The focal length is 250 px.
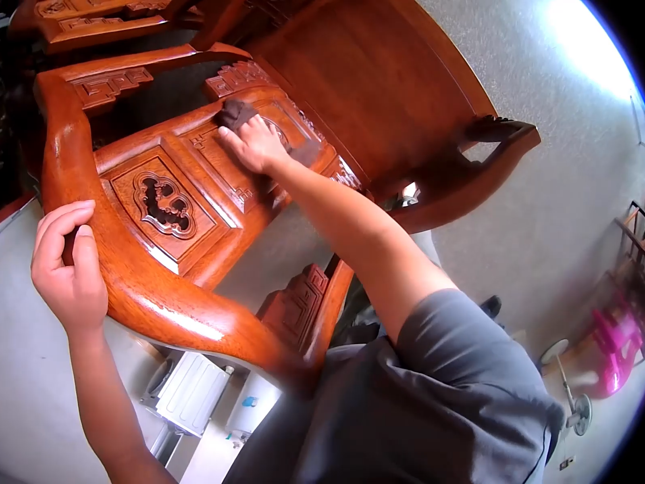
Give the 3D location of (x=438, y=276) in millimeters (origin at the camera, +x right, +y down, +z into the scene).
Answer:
(132, 37, 257)

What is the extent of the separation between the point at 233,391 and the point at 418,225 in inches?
81.43

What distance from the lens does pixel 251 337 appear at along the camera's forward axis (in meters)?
0.282

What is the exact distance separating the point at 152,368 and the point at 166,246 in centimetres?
282.7

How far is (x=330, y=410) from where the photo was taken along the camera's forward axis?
0.200 metres

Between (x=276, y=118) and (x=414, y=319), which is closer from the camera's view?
(x=414, y=319)

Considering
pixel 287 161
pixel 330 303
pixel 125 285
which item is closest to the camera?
pixel 125 285

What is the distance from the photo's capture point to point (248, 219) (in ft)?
1.277

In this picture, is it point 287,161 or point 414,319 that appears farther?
point 287,161

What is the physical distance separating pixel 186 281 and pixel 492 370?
0.313 m

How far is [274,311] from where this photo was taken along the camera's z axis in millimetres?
338

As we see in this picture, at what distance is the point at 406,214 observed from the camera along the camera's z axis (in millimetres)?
538

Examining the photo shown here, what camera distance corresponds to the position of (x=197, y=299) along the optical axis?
25.2cm

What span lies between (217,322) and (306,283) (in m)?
0.191

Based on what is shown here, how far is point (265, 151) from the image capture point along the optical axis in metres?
0.392

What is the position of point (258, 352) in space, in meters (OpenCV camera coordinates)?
(-0.076, 0.136, 0.279)

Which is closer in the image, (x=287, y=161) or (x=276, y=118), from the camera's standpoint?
(x=287, y=161)

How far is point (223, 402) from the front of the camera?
68.15 inches

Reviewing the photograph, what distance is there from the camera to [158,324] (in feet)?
0.682

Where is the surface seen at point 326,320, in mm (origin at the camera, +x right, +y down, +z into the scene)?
(9, 134, 416)

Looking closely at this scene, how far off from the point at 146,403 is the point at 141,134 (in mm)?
2261

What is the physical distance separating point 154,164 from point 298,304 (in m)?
0.305

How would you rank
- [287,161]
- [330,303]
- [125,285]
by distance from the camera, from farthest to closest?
[330,303], [287,161], [125,285]
